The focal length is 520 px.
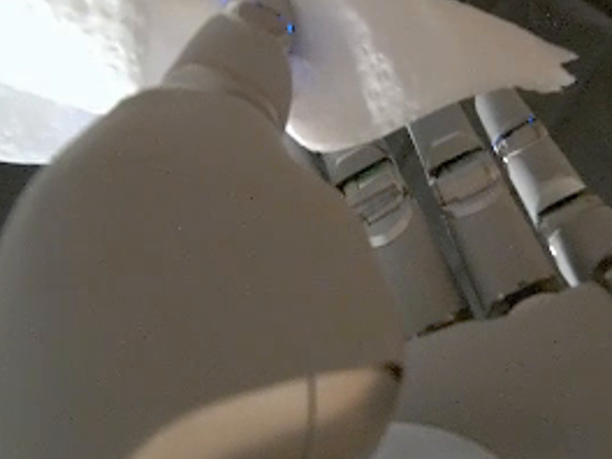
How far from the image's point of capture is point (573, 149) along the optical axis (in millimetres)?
450

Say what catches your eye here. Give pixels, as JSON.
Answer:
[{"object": "tissue", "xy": [63, 42]}]

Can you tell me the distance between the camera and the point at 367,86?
0.409 ft

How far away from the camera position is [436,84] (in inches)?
4.91

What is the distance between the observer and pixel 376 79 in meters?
0.124

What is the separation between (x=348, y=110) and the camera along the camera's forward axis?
126mm

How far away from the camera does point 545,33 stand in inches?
17.44

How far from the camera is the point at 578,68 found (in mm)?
435

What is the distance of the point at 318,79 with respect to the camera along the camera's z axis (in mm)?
126
